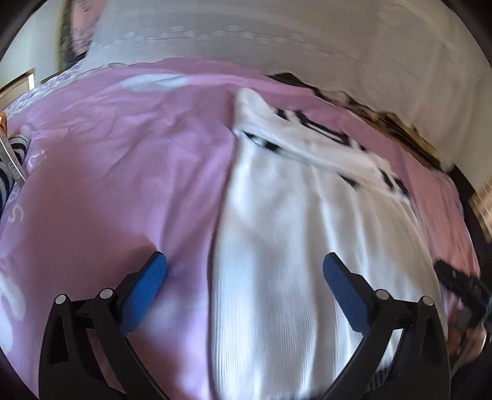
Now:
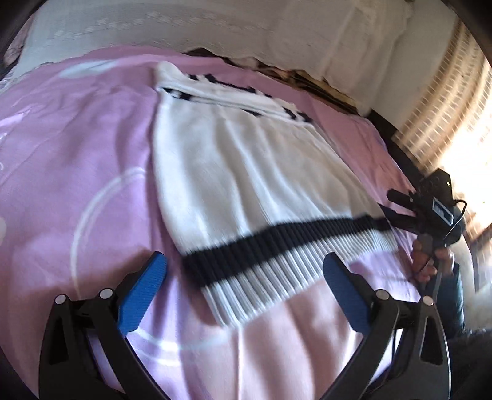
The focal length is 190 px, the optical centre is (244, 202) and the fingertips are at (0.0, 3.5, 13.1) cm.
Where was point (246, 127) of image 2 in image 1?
[344, 214]
